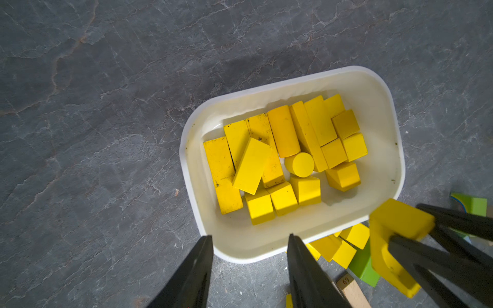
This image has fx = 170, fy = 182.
Along the approach vector, what's the offset from the TCP to the white plastic tub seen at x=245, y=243 (centimeters)?
=> Approximately 6.7 cm
How far laterally do the gripper fingers have to travel to be aligned with the white plastic tub (centimeters)?
=> Left: 0.3 cm
